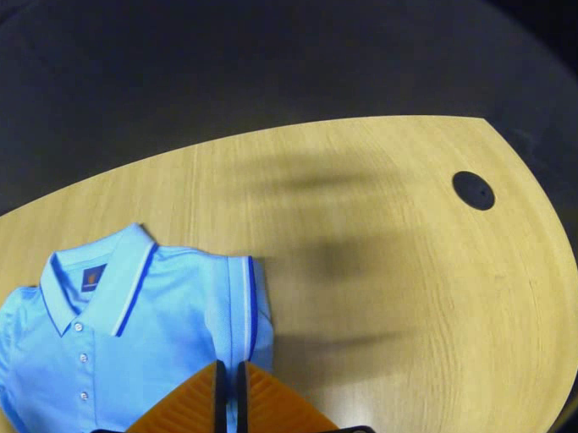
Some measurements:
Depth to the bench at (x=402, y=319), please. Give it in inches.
Relative to the camera, the bench at (x=402, y=319) sits at a depth of 7.1 in.

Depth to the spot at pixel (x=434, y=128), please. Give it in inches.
Relative to the camera, the spot at pixel (x=434, y=128) sits at a depth of 11.9 in.

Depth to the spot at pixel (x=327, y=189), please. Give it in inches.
Relative to the camera, the spot at pixel (x=327, y=189) sits at a depth of 10.1 in.

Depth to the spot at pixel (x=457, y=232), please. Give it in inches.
Relative to the camera, the spot at pixel (x=457, y=232) sits at a depth of 8.6 in.

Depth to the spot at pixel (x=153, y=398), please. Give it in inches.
Relative to the camera, the spot at pixel (x=153, y=398) sits at a depth of 5.7 in.

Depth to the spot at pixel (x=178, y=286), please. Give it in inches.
Relative to the camera, the spot at pixel (x=178, y=286) sits at a depth of 8.0 in.

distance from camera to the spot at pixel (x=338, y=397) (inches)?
The spot at pixel (x=338, y=397) is at a depth of 5.9 in.

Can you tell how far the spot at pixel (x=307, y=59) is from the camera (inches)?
The camera sees the spot at pixel (x=307, y=59) at a depth of 8.4 in.

